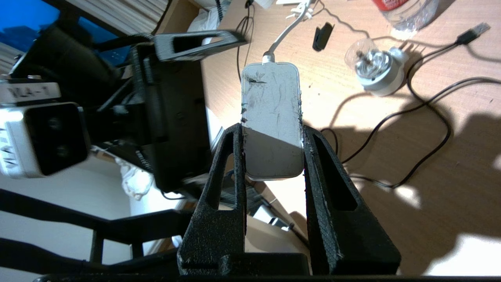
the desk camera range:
30.0 cm.
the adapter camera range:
11.3 cm.
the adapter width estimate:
2.7 cm.
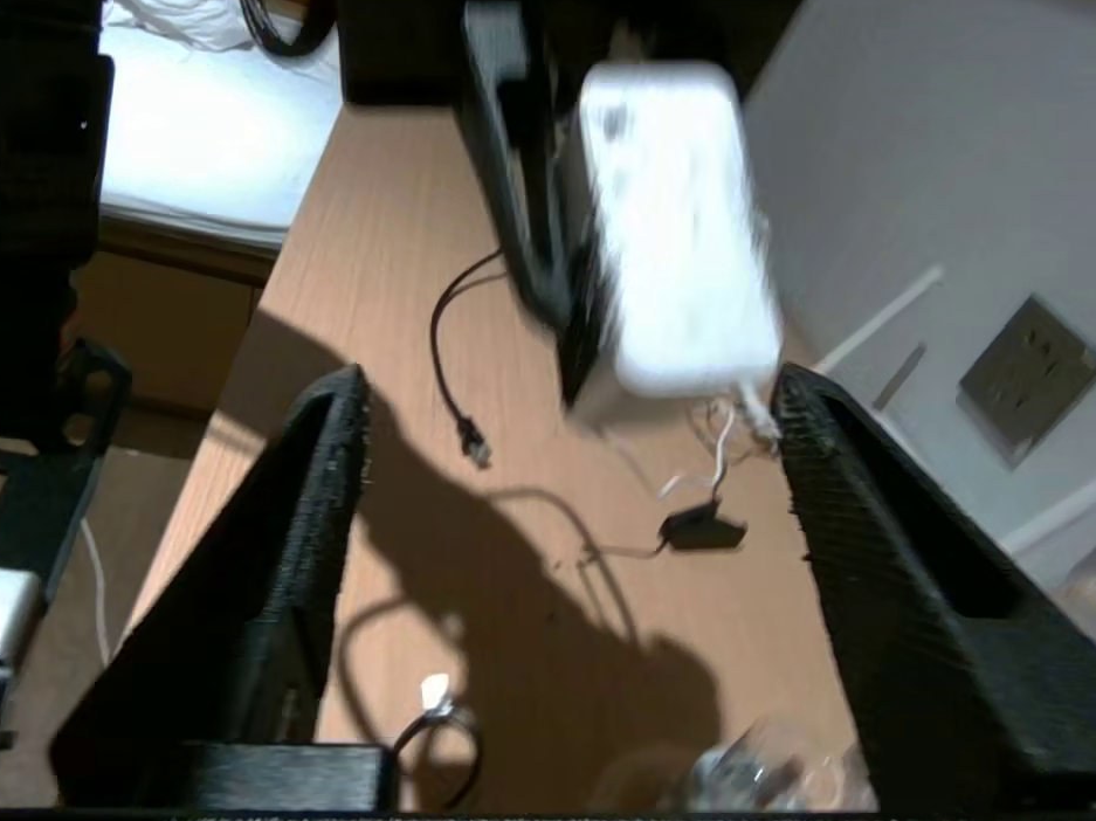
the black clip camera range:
55.5 cm.
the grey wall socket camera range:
60.3 cm.
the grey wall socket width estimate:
10.4 cm.
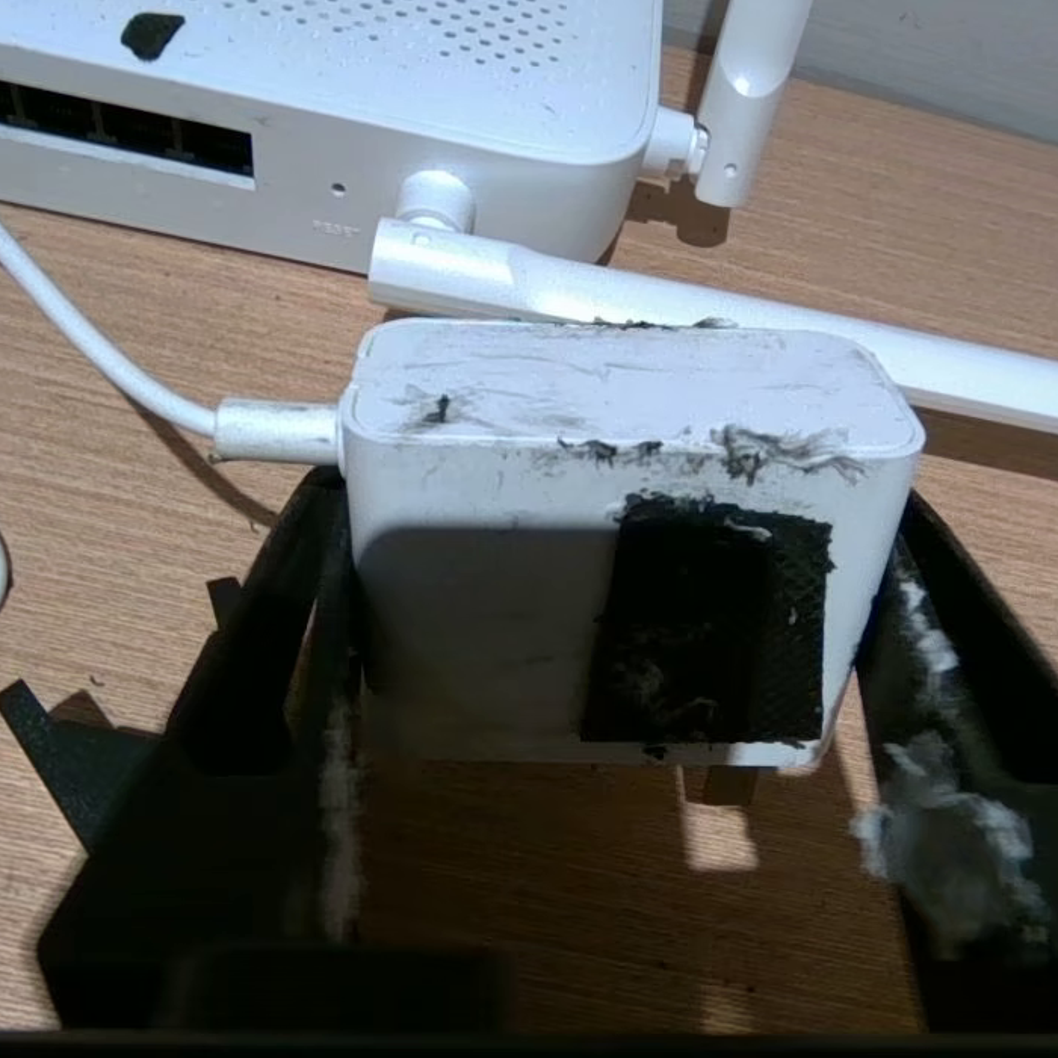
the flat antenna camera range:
15.9 cm.
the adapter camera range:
9.9 cm.
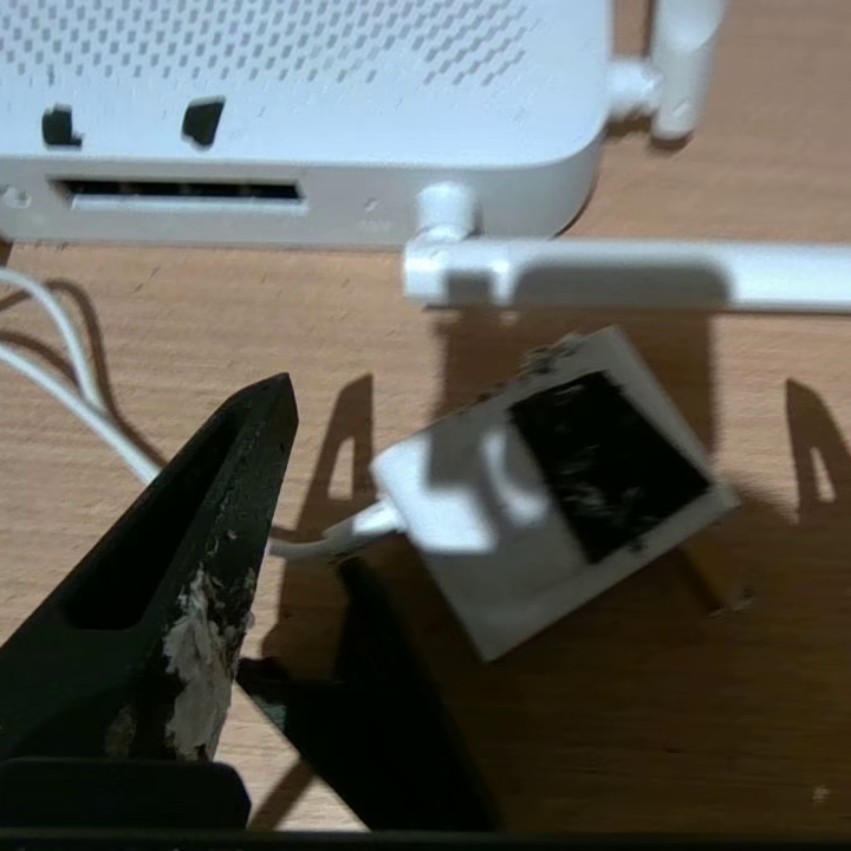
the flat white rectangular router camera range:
15.4 cm.
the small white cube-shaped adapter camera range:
13.9 cm.
